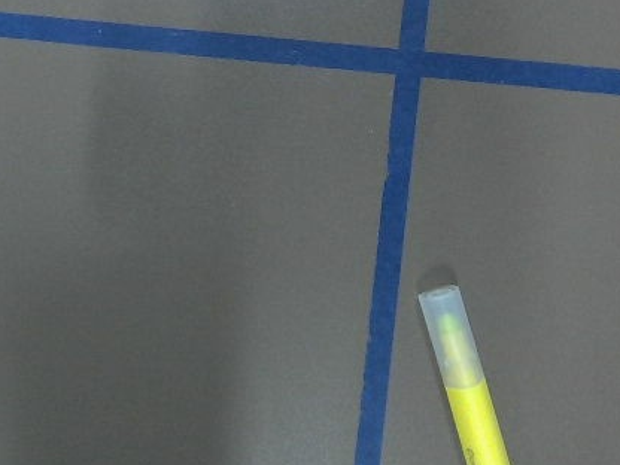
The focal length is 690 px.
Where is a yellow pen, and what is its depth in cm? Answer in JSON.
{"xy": [444, 310], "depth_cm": 26.4}
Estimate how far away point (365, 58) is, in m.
0.272
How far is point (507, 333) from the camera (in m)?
0.270
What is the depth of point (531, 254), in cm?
27.0
